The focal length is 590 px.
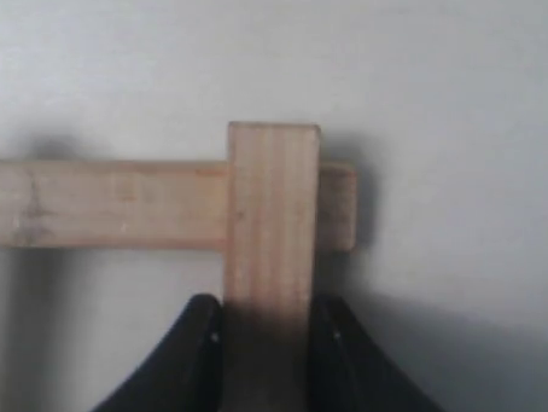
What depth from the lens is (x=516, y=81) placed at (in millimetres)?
119

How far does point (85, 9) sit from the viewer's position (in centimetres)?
13.3

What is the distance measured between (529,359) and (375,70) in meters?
0.067

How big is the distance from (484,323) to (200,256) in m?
0.061

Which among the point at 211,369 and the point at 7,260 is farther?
the point at 7,260

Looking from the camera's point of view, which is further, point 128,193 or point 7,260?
point 7,260

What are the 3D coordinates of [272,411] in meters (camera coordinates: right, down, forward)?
(0.000, 0.035, 0.104)

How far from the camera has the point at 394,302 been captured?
0.127 m

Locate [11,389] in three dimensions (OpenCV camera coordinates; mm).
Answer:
(-62, 43, 143)

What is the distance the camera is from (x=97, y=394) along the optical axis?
14.0 cm

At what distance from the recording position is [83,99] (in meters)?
0.134

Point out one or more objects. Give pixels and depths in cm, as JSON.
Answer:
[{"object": "light-brown wooden stick", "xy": [270, 219], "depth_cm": 10.3}]

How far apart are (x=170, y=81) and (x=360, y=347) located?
7.2 cm

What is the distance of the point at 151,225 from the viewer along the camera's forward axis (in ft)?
0.358

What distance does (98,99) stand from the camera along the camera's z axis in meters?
0.134

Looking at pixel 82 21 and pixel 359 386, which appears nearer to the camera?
pixel 359 386

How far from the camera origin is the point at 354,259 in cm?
12.7
